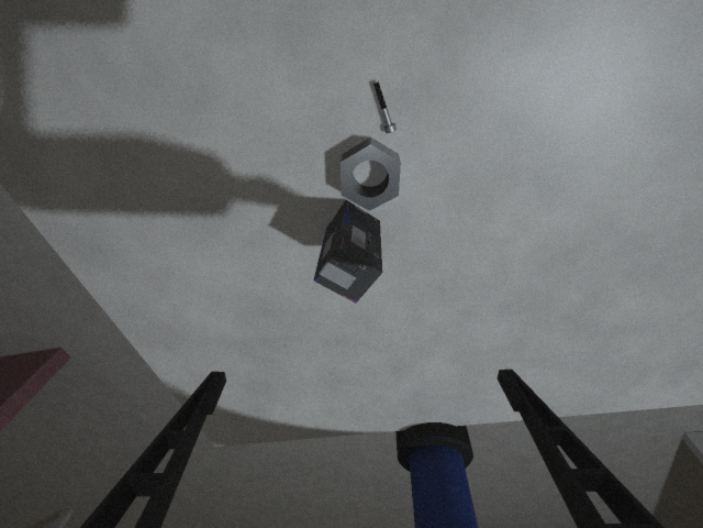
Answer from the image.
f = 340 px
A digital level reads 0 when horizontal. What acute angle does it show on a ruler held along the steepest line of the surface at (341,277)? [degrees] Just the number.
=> 0
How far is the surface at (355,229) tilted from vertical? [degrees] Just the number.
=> 0
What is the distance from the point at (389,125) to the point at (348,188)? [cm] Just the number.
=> 4.7
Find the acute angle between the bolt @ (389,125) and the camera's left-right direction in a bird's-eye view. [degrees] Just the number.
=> 68
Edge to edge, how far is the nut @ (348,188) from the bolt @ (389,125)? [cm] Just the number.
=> 0.8
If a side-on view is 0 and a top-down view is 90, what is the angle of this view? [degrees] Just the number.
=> 57
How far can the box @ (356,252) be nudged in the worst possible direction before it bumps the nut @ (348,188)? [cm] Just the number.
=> 0.8
